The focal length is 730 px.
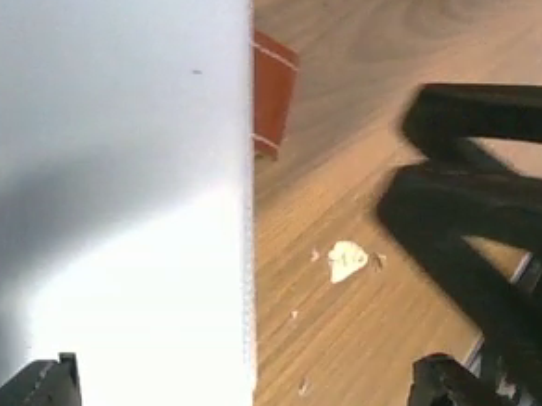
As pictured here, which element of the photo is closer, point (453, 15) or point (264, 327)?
point (264, 327)

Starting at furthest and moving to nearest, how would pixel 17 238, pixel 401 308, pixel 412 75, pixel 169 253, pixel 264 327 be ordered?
pixel 401 308
pixel 412 75
pixel 264 327
pixel 169 253
pixel 17 238

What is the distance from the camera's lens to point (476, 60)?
0.972ft

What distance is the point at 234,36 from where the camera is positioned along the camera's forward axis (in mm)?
117

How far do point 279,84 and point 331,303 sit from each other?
0.318 ft

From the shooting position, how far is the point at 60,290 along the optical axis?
101 millimetres

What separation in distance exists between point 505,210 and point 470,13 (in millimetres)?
167

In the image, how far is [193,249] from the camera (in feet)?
0.396

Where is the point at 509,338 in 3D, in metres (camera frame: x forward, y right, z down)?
(0.148, 0.047, 0.026)

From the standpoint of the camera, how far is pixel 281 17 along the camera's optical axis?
16.3 centimetres

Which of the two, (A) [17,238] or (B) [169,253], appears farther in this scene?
(B) [169,253]

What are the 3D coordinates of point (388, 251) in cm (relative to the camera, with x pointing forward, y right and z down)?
(25.6, 4.0, 1.6)

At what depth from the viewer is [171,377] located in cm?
12.5

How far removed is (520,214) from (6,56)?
0.090 m

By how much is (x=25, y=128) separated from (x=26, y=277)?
0.80 inches

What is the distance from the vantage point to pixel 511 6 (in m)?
0.323

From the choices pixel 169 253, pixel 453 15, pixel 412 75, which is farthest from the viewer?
pixel 453 15

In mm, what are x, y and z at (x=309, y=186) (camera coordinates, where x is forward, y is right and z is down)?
(193, 10, -5)

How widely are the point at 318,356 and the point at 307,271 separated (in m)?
0.034

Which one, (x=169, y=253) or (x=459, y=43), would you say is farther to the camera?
(x=459, y=43)

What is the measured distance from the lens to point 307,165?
0.623 ft

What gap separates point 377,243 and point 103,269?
0.498ft

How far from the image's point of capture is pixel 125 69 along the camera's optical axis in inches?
3.93
